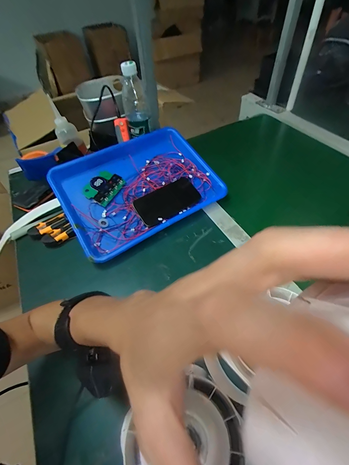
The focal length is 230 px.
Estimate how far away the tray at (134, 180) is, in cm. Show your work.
Edges: (71, 227), (204, 160)
Physical span ≈ 34.2 cm
Apparent span = √((204 − 71)² + (227 − 160)²) = 149 px
Depth = focal length × physical span ÷ apparent span = 230 × 34.2 ÷ 149 = 52.8 cm
